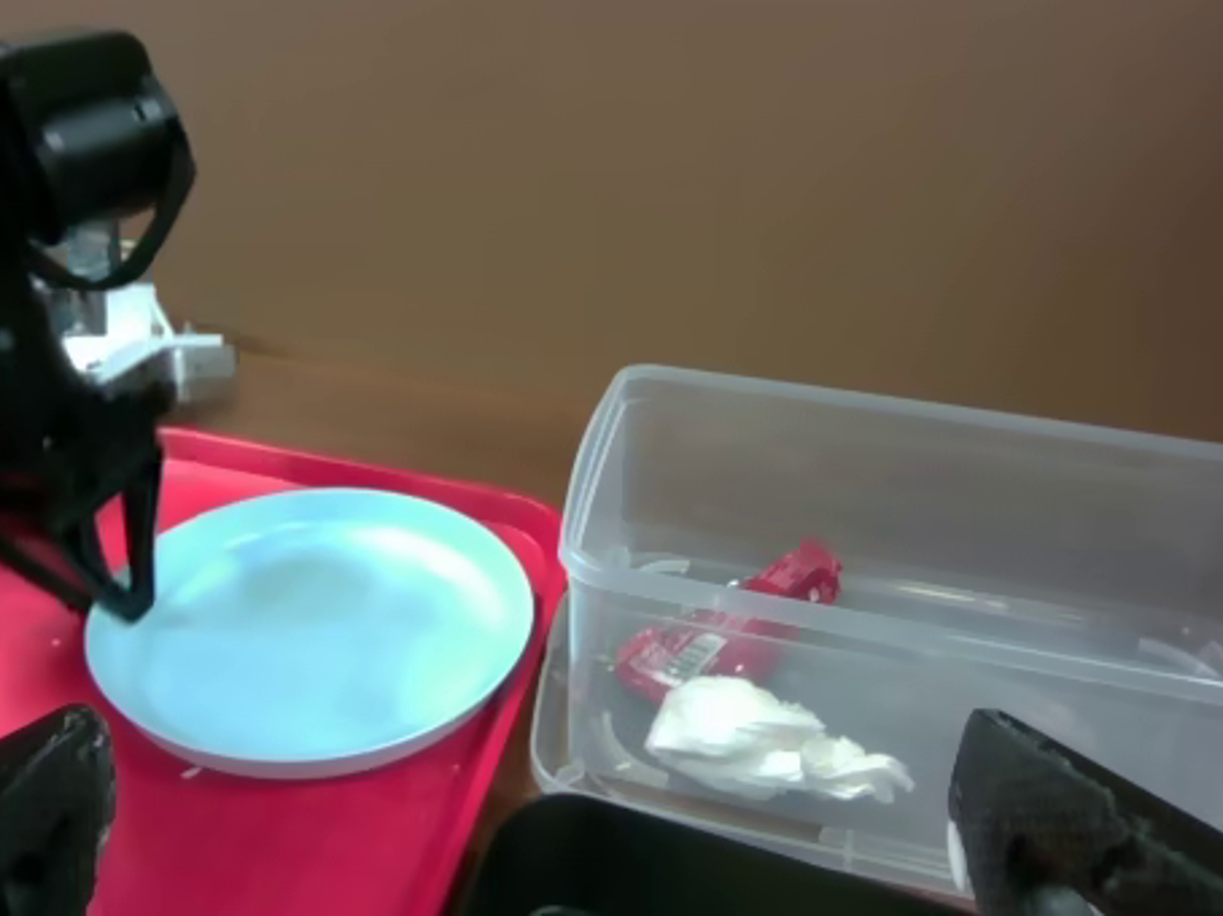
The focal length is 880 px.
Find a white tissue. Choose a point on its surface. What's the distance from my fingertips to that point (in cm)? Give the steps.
Where the fingertips would meet: pixel (531, 748), depth ≈ 9.5 cm
White tissue: pixel (736, 739), depth ≈ 29.5 cm
Forward = object depth - fingertip depth = 29.5 - 9.5 = 20.0 cm
Right of the fingertips ≈ 6.9 cm
Down from the fingertips ≈ 7.1 cm
Distance = √(forward² + right² + down²) = √(20.0² + 6.9² + 7.1²) = 22.3 cm
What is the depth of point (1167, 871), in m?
0.064
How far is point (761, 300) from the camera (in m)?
0.583
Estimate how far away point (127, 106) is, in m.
0.281
